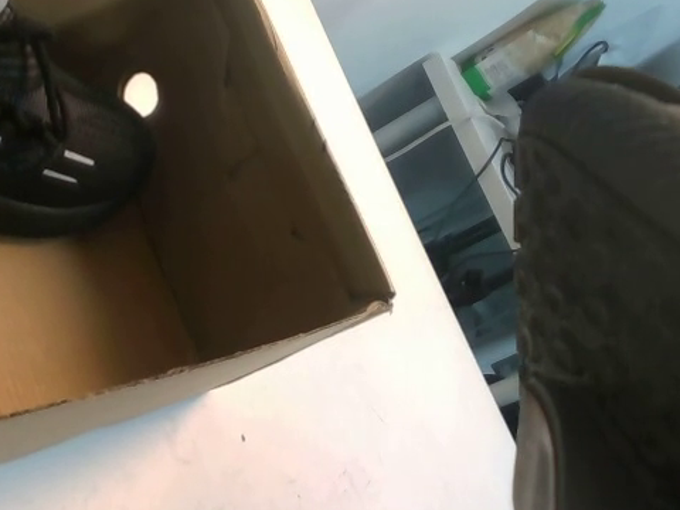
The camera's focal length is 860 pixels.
the spot at pixel <160, 448> depth - 0.442 metres.
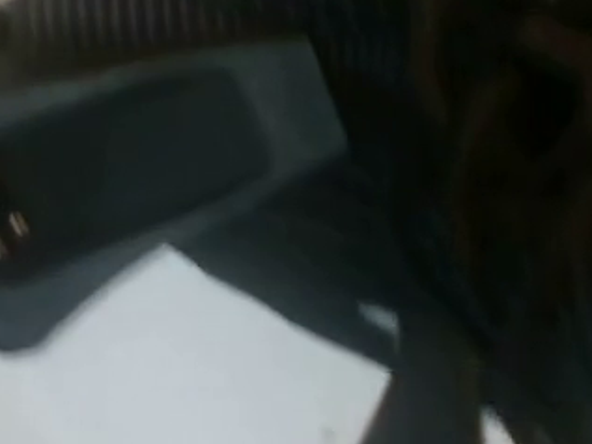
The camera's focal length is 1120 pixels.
the spot at pixel <182, 349> depth - 0.581 metres.
